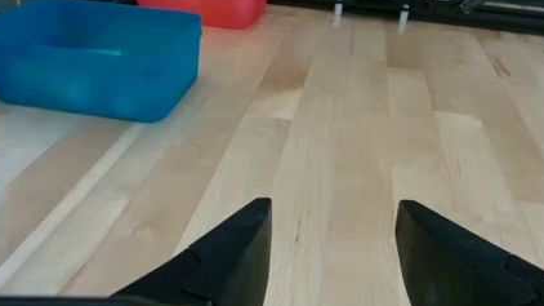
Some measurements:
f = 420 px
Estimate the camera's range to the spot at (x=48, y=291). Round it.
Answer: Seen from the camera, the spot at (x=48, y=291) lies at a depth of 0.25 m.
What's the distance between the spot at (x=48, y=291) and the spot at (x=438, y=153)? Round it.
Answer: The distance from the spot at (x=48, y=291) to the spot at (x=438, y=153) is 0.31 m.
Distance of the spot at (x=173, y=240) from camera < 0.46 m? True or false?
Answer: True.
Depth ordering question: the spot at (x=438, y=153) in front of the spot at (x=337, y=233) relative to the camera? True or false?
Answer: False.
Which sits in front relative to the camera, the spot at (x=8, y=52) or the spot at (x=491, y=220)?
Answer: Measured from the camera, the closer of the spot at (x=8, y=52) and the spot at (x=491, y=220) is the spot at (x=491, y=220).
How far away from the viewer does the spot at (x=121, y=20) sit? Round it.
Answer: Measured from the camera, the spot at (x=121, y=20) is 0.46 m away.
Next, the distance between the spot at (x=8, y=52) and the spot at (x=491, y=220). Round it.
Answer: The Euclidean distance from the spot at (x=8, y=52) to the spot at (x=491, y=220) measures 0.42 m.
